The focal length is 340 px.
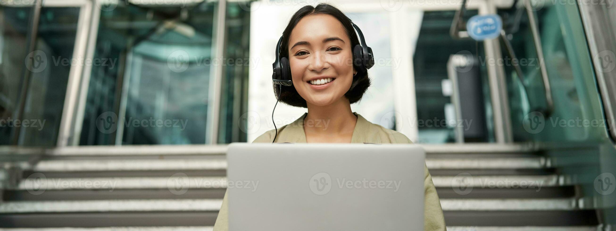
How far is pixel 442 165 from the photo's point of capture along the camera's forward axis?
253 centimetres

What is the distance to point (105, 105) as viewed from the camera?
4348mm

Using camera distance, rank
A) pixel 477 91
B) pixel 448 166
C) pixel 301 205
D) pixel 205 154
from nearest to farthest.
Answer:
pixel 301 205, pixel 448 166, pixel 205 154, pixel 477 91

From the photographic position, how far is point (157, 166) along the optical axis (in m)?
2.61

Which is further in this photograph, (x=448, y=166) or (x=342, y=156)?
(x=448, y=166)

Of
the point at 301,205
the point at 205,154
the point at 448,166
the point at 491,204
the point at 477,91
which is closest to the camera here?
the point at 301,205

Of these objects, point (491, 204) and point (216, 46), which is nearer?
point (491, 204)

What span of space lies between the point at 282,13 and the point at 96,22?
94.0 inches

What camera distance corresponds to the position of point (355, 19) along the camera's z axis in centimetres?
426

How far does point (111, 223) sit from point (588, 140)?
2.96 meters

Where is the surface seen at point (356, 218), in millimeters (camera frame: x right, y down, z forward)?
(101, 215, 715)

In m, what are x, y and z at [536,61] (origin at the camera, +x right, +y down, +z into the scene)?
(1.97, -0.46, 2.97)

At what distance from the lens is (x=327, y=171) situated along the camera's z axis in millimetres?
711

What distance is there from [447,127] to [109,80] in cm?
434

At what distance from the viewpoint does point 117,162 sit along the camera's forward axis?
2.63 m

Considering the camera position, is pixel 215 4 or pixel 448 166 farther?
pixel 215 4

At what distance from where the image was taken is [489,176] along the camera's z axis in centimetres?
235

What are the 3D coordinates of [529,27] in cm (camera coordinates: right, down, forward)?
(196, -78, 304)

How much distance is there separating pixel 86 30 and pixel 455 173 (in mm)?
4448

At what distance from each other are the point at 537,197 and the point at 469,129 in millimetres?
1927

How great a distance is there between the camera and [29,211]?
2.21 m

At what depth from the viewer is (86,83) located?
4121 millimetres

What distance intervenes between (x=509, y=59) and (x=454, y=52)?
3.07 ft
